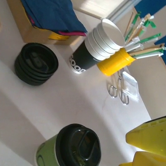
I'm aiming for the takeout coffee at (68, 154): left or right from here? right
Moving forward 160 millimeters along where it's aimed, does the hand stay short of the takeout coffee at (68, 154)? no
